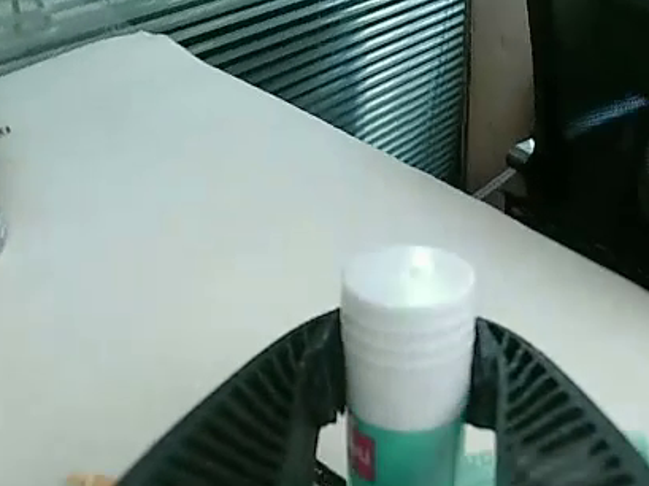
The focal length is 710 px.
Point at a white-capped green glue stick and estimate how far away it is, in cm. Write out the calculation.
Pixel: (405, 401)
Edge pixels: (346, 427), (460, 427)
Apparent span = 460 - 346 = 114 px
Physical span ~ 2.1 cm
Distance = focal length * physical span / apparent span = 710 * 2.1 / 114 = 13.1 cm
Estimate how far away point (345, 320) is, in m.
0.13
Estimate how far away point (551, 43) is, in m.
0.65
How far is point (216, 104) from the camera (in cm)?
64.0
